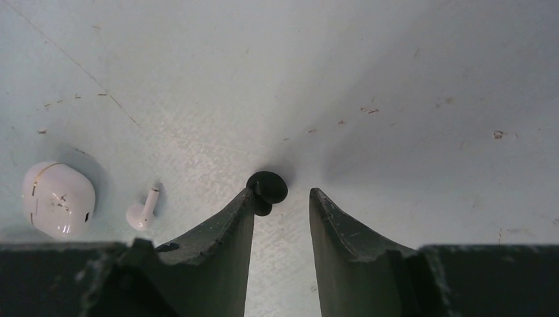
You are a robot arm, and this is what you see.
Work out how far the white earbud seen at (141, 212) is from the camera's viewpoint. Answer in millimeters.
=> That's 184 mm.
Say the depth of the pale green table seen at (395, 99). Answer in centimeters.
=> 13.4 cm.
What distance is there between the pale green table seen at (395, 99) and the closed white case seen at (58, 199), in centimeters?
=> About 20.8 cm apart.
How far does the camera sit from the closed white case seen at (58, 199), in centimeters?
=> That's 17.8 cm.
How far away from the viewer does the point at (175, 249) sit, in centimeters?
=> Somewhere near 7.2 cm.
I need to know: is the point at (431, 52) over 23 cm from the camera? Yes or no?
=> No
